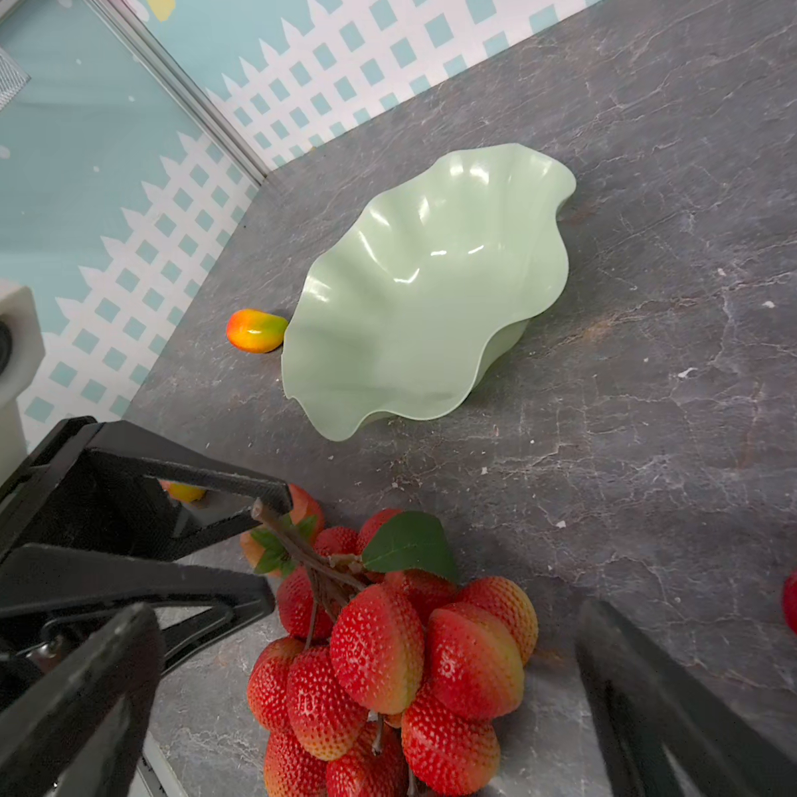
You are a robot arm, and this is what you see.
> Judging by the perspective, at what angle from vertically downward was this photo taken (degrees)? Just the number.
47
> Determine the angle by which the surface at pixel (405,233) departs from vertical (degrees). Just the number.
32
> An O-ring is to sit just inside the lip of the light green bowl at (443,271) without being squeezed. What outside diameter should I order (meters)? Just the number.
0.207
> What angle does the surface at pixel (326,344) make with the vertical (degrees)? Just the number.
33
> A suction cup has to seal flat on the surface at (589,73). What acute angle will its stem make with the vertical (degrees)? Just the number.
0
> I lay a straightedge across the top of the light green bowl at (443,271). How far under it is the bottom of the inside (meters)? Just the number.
0.058
